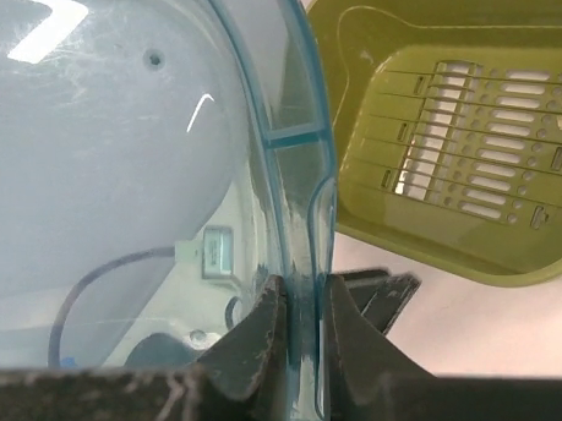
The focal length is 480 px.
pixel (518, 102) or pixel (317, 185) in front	Pixel (317, 185)
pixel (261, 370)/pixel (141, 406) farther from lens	Pixel (261, 370)
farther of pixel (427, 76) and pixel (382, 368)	Pixel (427, 76)
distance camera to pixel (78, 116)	19.9 centimeters
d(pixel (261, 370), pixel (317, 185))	6.5 centimeters
